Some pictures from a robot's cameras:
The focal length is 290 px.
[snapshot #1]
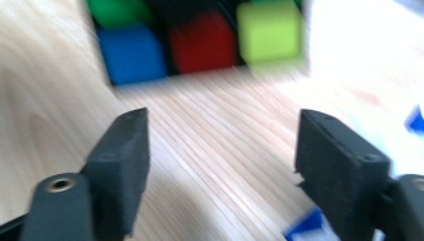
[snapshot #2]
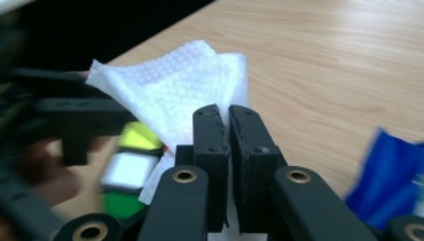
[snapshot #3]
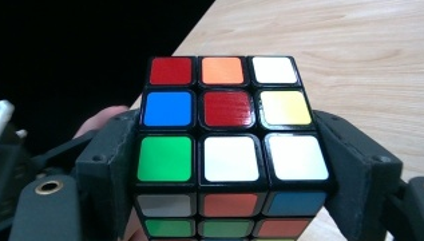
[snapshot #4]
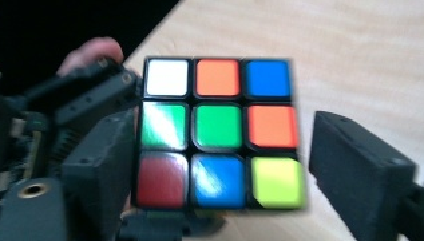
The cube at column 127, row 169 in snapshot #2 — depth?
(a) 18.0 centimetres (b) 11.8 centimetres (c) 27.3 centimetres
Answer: b
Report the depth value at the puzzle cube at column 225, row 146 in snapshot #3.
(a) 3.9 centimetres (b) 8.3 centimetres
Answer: b
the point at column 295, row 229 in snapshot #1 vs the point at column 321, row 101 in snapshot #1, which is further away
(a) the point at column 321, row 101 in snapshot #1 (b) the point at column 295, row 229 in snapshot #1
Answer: a
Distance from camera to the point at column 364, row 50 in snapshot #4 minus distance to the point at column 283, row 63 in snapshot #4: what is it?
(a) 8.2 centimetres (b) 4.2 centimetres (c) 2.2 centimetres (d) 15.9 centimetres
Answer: d
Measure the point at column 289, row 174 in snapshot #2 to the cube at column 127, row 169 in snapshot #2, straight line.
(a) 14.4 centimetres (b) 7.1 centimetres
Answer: b
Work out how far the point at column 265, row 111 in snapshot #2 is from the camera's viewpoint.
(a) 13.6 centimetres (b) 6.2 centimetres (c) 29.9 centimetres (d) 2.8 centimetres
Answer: c
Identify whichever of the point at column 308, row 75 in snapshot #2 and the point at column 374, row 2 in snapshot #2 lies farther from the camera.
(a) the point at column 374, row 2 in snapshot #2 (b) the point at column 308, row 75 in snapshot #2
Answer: a
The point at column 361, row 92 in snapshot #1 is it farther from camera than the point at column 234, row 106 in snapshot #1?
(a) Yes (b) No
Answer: a
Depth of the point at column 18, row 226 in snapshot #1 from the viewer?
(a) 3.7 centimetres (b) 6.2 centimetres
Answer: b
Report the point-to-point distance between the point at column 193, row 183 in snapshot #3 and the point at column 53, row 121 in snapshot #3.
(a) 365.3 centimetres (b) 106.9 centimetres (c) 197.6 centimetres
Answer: b
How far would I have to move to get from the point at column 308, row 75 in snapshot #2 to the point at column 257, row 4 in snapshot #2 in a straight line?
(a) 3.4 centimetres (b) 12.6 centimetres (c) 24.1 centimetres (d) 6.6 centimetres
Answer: c
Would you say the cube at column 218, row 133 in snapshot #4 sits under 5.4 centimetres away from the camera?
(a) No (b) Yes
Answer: a
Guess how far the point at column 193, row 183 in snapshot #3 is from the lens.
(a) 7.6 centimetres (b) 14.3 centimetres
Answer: a
